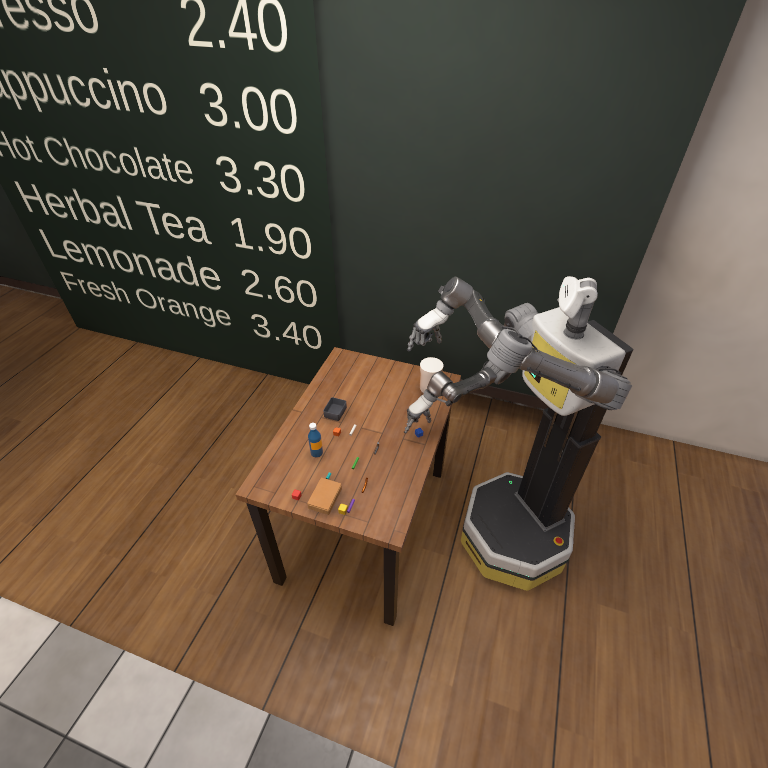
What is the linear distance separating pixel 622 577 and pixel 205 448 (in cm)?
254.7

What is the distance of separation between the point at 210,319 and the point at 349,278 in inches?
47.74

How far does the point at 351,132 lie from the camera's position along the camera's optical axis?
2.328 meters

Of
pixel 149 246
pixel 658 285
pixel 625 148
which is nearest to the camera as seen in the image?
pixel 625 148

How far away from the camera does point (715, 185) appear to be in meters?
2.201

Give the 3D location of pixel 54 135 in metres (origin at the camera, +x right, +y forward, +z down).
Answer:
(-1.957, 2.882, -1.476)

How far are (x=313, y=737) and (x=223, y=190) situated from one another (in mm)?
2729

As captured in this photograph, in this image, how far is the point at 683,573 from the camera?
253.4 cm

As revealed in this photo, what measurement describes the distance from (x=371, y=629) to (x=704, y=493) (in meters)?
2.118

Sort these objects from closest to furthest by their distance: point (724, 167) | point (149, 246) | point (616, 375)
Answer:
1. point (616, 375)
2. point (724, 167)
3. point (149, 246)

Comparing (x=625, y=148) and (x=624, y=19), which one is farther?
(x=625, y=148)

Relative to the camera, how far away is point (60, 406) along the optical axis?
3428 mm

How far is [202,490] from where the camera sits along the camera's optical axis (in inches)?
114.64

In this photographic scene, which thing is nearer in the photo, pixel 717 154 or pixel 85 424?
pixel 717 154

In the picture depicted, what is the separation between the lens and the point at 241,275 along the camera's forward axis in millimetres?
3113

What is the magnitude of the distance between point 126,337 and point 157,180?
1595mm

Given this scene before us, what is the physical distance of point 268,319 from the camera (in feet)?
10.801

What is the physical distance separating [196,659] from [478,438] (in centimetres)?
199.9

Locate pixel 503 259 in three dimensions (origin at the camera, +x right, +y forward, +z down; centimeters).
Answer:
(61.4, 249.1, -63.9)

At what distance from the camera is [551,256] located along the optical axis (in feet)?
7.867

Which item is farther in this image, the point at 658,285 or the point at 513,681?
the point at 658,285

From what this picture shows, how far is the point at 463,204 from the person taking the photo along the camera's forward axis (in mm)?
2375

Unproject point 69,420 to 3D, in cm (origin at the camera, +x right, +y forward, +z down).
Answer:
(-215.9, 333.0, 25.1)
